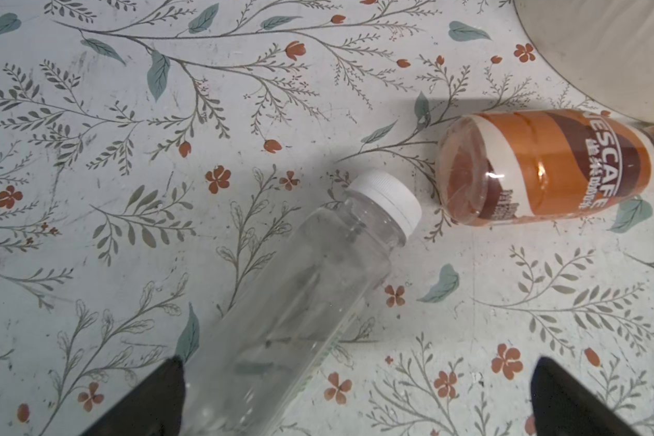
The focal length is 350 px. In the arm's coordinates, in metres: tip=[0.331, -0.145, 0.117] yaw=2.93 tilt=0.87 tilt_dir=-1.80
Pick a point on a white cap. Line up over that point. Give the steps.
White cap: at (378, 185)
Going straight down, the gripper lands at: (349, 361)
Gap right in the picture ≈ 0.014 m
Gap up in the picture ≈ 0.075 m
Picture right, in the arm's axes = (cos(yaw), sin(yaw)) = (cos(2.93), sin(2.93)) = (-0.978, 0.210)
Picture up, in the arm's axes = (-sin(yaw), cos(yaw)) = (-0.210, -0.978)
Move = gap right · picture right + gap up · picture up = 0.014 · (-0.978, 0.210) + 0.075 · (-0.210, -0.978) = (-0.029, -0.070) m
New position = tip + move = (0.331, -0.145) + (-0.029, -0.070) = (0.302, -0.215) m
Length of the move = √((-0.029)² + (-0.070)²) = 0.076 m
Lined up to begin with (within 0.02 m)? 0.076 ≥ 0.02, so no
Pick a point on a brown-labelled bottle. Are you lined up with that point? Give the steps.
Brown-labelled bottle: at (527, 165)
Going straight down, the gripper lands at: (349, 361)
Gap right in the picture ≈ 0.083 m
Gap up in the picture ≈ 0.079 m
Picture right, in the arm's axes = (cos(yaw), sin(yaw)) = (cos(2.93), sin(2.93)) = (-0.978, 0.210)
Picture up, in the arm's axes = (-sin(yaw), cos(yaw)) = (-0.210, -0.978)
Move = gap right · picture right + gap up · picture up = 0.083 · (-0.978, 0.210) + 0.079 · (-0.210, -0.978) = (-0.098, -0.060) m
New position = tip + move = (0.331, -0.145) + (-0.098, -0.060) = (0.233, -0.205) m
Length of the move = √((-0.098)² + (-0.060)²) = 0.115 m
Lined up (within 0.02 m)? 0.115 ≥ 0.02, so no
